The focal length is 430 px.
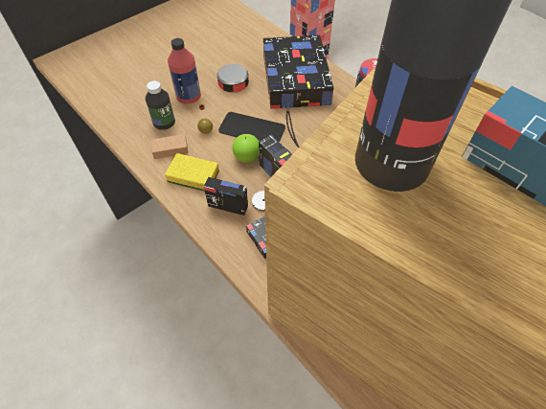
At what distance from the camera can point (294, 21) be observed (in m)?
2.27

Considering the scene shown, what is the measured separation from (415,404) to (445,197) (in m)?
0.37

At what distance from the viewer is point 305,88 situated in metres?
1.09

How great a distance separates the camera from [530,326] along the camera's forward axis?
0.39m

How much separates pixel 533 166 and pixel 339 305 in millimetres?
284

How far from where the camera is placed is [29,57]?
123.8 cm

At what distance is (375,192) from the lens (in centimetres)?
47.8

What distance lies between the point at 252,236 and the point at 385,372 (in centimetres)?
37.2

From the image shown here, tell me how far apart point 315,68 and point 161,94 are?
405mm

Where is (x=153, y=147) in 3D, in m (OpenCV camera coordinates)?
(-0.283, -0.137, 1.022)

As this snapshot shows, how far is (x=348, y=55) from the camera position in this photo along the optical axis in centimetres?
261.8

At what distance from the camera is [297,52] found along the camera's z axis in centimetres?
117.2

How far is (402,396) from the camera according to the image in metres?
0.67

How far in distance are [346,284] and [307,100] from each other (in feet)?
2.30

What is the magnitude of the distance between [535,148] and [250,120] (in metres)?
0.76

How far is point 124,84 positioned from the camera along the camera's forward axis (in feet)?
3.89

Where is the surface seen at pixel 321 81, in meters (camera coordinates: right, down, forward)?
(0.124, -0.315, 1.102)

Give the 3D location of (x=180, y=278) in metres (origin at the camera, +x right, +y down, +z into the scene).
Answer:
(-0.382, 0.305, 1.779)
